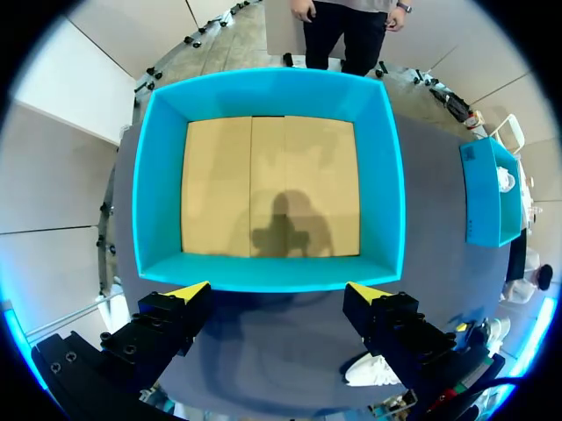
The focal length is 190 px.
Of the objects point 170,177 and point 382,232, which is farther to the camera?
point 170,177

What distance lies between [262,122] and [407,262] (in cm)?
44.4

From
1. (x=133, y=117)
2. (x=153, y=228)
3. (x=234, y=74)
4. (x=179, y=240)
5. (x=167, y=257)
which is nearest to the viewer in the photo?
(x=234, y=74)

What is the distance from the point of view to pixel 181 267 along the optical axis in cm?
24.7

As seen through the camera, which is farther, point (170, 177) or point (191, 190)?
point (191, 190)

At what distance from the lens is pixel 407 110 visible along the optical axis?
1.09 meters

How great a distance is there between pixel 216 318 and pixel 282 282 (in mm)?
240

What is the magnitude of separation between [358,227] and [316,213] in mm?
91

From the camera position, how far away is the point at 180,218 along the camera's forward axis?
1.114 ft

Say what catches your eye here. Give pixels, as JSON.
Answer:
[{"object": "teal shoebox", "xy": [487, 193]}]

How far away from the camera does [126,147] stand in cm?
33.8

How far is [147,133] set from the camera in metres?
0.21

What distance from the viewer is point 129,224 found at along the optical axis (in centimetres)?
34.2

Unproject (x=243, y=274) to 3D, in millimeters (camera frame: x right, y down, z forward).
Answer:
(-49, 82, 242)

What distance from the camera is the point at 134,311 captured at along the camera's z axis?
0.34 metres

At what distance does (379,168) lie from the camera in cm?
25.7

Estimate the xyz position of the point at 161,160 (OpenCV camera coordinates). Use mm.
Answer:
(-203, -94, 262)

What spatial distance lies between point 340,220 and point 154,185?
33.6 centimetres
